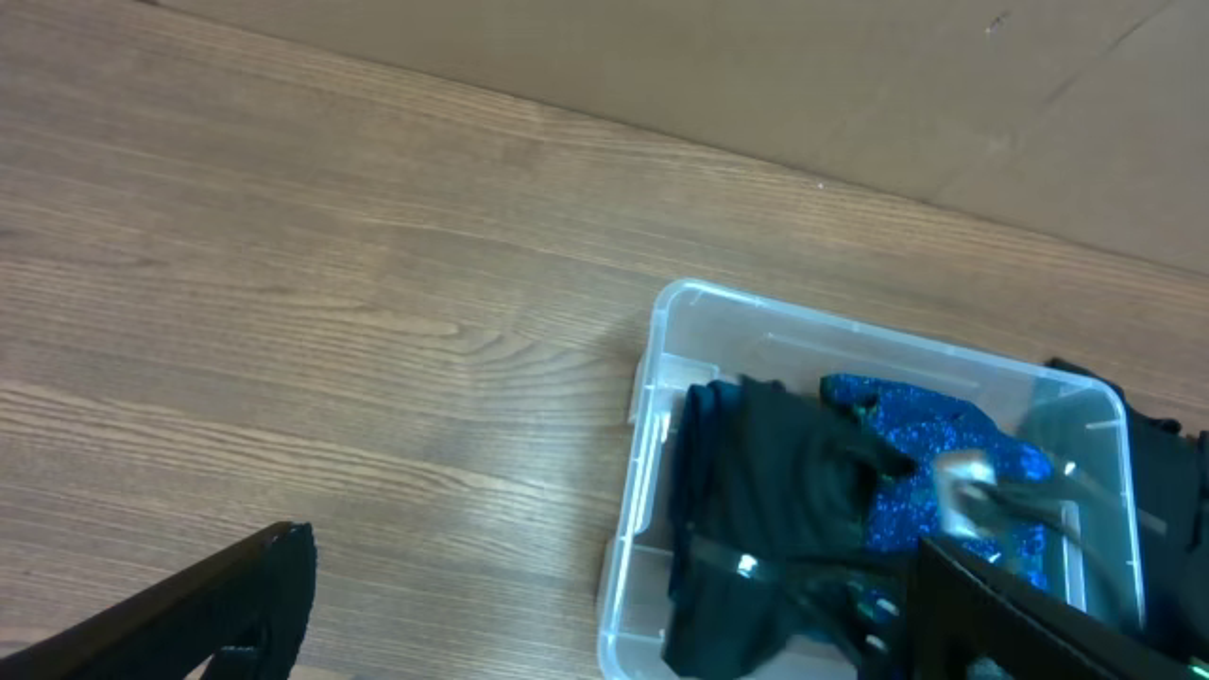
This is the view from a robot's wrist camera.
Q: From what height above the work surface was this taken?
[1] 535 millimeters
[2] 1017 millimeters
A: 1
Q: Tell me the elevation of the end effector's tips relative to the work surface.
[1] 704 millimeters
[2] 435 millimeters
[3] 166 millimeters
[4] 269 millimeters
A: 2
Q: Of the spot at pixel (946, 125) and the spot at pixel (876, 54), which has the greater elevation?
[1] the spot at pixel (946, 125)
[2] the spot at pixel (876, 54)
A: 2
